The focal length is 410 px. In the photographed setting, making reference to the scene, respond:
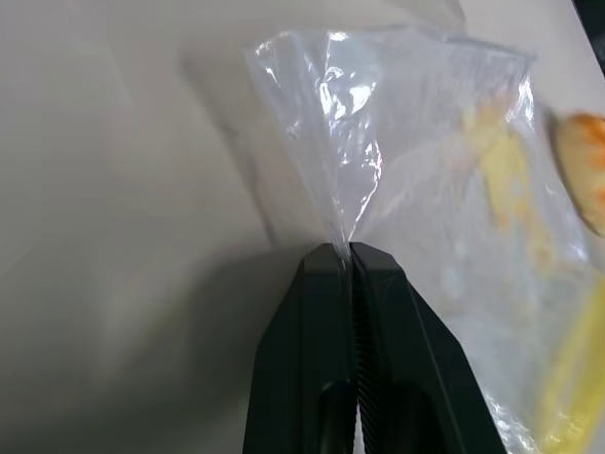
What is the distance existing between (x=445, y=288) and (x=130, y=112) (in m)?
0.094

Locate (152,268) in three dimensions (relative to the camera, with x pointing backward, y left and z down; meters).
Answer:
(-0.077, 0.028, 0.008)

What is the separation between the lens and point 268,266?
94 mm

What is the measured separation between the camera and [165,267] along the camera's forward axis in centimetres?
7.8

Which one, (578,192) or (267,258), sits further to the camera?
(578,192)

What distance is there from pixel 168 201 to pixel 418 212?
0.234ft

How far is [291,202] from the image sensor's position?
0.321 feet

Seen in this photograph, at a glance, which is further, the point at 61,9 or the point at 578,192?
the point at 578,192

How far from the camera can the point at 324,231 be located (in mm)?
100

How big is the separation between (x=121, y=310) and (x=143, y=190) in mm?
23

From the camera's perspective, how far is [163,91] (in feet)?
0.288

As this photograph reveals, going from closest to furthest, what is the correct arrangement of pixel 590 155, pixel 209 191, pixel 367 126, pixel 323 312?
pixel 323 312 < pixel 209 191 < pixel 367 126 < pixel 590 155

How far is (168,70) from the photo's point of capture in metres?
0.090

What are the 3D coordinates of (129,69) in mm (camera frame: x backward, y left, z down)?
(-84, 36, -33)

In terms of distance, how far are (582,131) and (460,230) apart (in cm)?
20.7

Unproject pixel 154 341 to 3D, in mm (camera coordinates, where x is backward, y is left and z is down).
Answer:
(-73, 27, 21)

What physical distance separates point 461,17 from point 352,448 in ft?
0.760

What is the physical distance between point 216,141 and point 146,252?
0.031 m

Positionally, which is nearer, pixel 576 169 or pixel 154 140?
pixel 154 140

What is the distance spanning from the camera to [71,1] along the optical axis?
0.081 metres

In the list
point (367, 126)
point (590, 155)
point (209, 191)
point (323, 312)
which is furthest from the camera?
point (590, 155)

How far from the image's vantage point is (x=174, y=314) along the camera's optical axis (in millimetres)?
77

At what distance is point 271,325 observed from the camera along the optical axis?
6.7 cm
